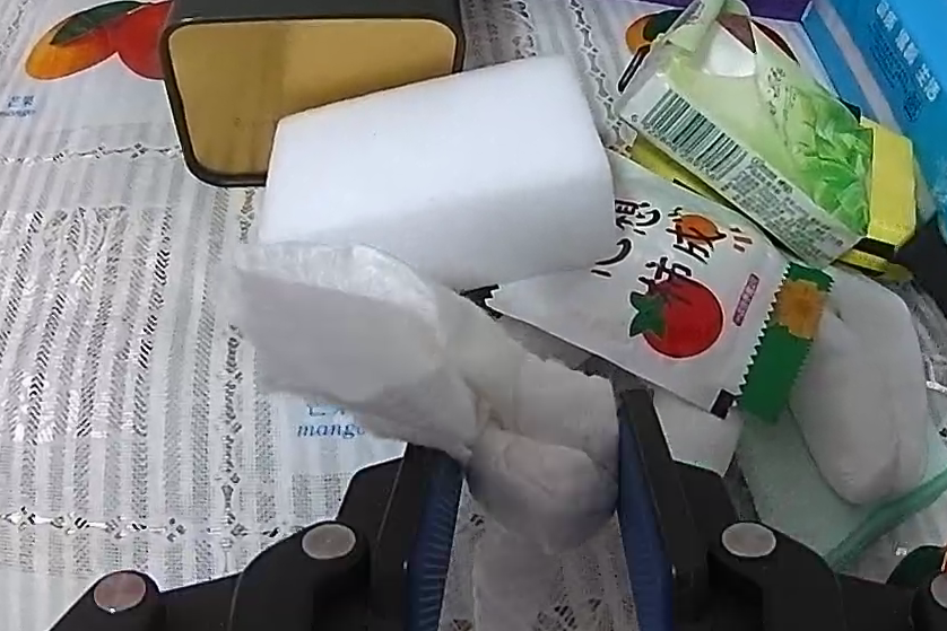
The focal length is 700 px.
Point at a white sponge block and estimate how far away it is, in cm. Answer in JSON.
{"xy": [479, 180], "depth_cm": 15.0}
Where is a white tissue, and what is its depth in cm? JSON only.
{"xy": [862, 394], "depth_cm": 15.9}
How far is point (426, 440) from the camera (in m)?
0.107
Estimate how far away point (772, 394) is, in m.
0.151
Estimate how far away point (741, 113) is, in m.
0.173
